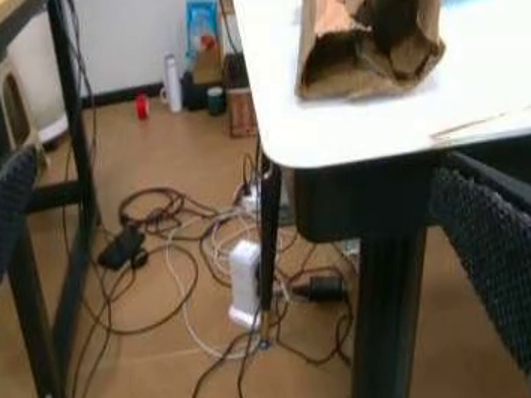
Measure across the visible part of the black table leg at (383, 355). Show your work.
Physical size ≈ 4.4 cm
Edge pixels: (354, 353), (413, 359)
Size in the image = sqrt((413 - 354)^2 + (359 - 353)^2) = 59 px
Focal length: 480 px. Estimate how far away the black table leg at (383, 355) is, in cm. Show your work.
Depth = focal length * physical size / size in the image = 480 * 4.4 / 59 = 35.8 cm
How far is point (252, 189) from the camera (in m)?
1.756
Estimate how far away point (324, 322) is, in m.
1.271
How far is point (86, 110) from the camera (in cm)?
267.3
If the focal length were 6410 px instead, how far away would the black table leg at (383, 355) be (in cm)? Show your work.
Depth = focal length * physical size / size in the image = 6410 * 4.4 / 59 = 478.0 cm
